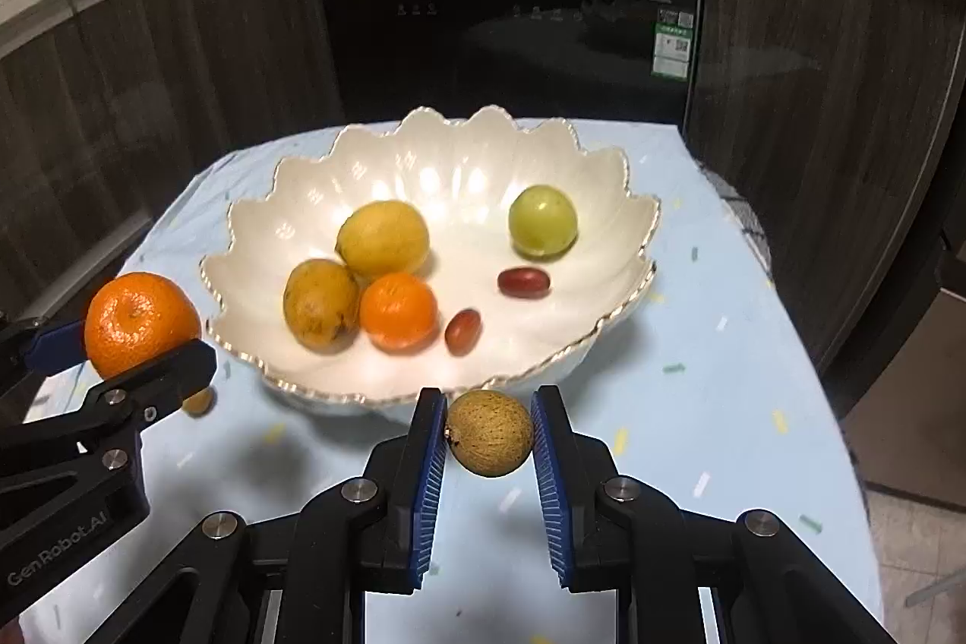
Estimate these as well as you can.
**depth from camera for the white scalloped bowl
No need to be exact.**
approximately 15 inches

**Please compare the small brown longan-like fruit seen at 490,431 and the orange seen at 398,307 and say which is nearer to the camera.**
the small brown longan-like fruit

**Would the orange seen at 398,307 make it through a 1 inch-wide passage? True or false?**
false

